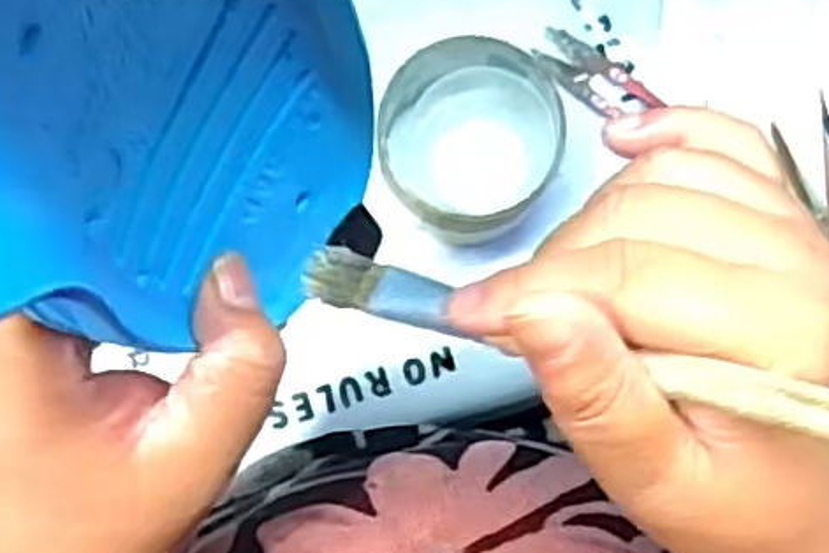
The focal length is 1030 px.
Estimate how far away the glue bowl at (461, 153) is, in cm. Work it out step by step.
Edges: (471, 35), (471, 246)
True size ≈ 9.6 cm
Size in pixels = 246 − 35 = 211 px
Depth = focal length × true size ÷ size in pixels = 1030 × 9.6 ÷ 211 = 46.9 cm
